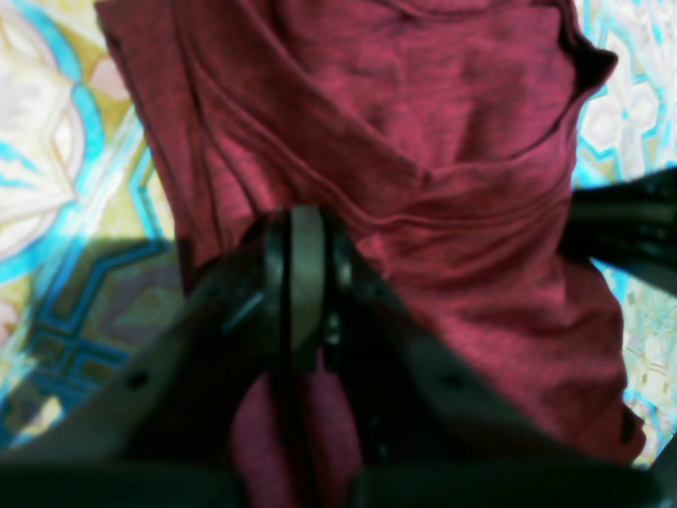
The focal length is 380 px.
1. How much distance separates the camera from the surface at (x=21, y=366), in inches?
3.6
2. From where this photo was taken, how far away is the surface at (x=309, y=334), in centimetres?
9.6
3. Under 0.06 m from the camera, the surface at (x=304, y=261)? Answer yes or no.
No
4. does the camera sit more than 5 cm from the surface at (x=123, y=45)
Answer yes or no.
Yes
